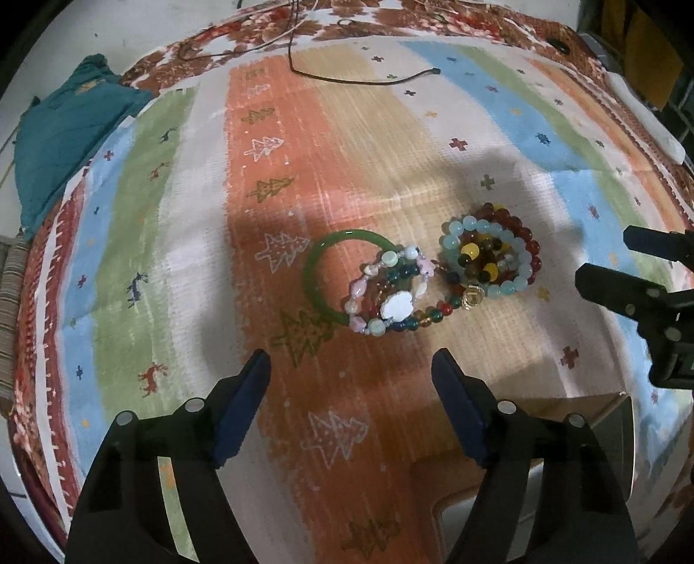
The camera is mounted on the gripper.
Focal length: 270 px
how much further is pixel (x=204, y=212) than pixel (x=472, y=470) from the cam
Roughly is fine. 8 cm
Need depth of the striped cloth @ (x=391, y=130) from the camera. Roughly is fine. 24 cm
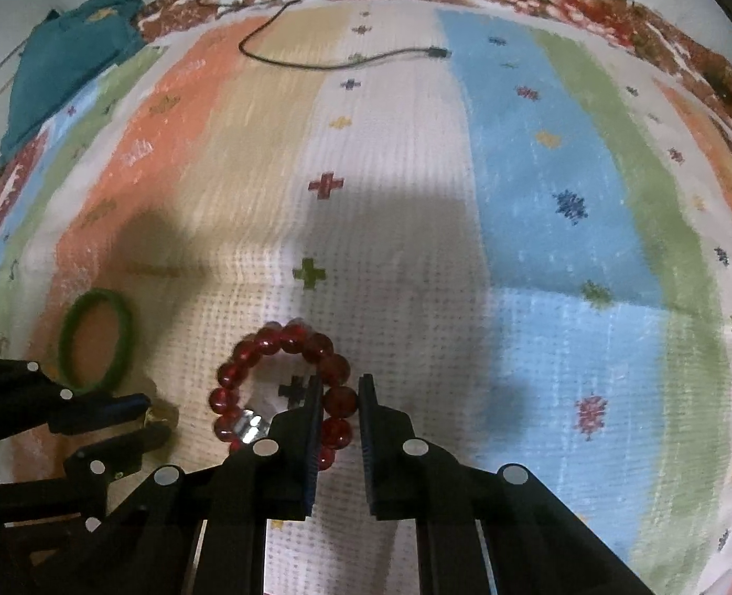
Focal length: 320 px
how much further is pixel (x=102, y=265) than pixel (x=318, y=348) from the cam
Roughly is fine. 4 cm
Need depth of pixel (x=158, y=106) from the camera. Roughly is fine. 24 cm
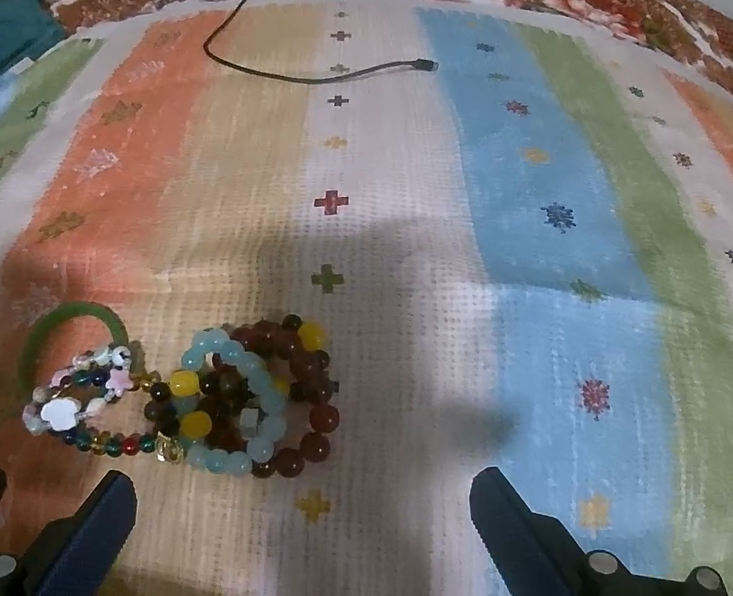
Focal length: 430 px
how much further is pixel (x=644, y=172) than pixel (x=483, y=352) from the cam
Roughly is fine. 9 cm
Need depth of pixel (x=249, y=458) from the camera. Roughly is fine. 16 cm
